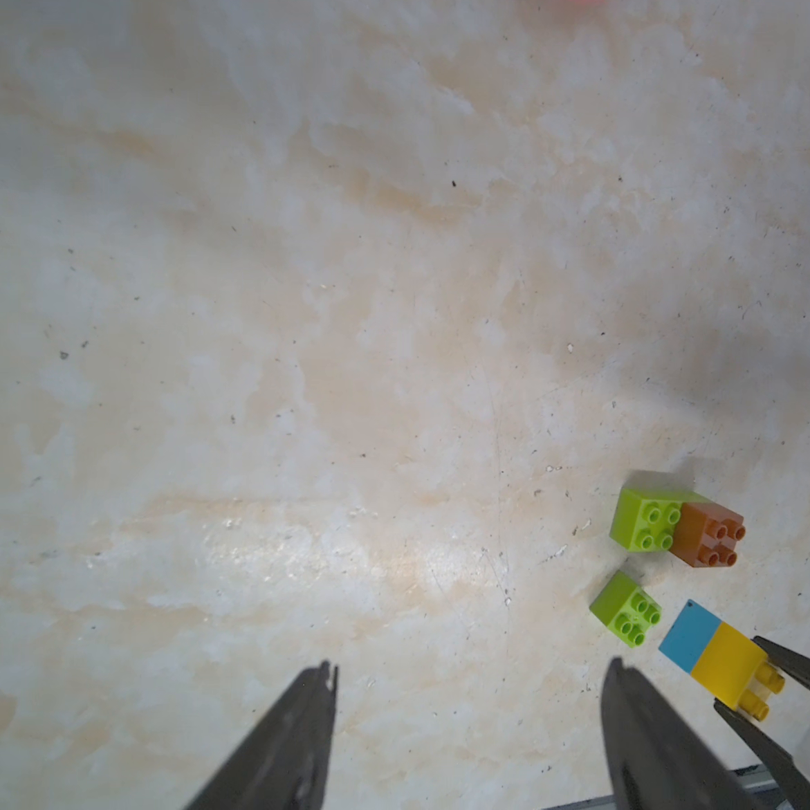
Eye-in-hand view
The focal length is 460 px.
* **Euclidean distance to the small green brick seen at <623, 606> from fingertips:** 9 inches
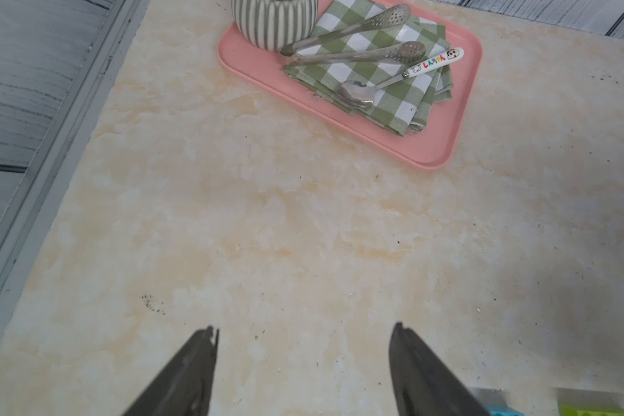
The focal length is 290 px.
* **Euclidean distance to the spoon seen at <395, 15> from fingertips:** 15 inches
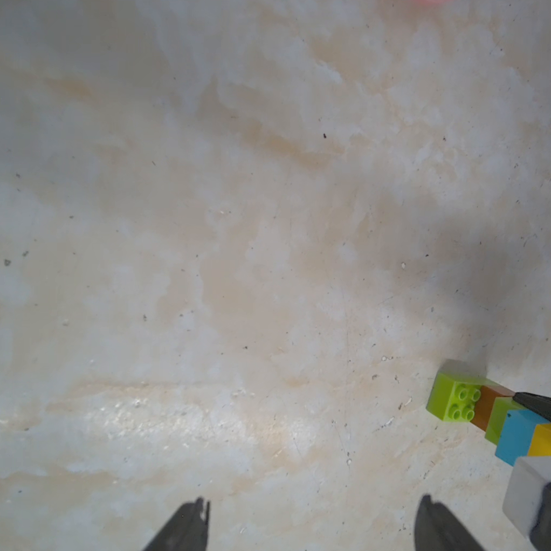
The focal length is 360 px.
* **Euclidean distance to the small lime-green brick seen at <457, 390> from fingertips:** 9 inches
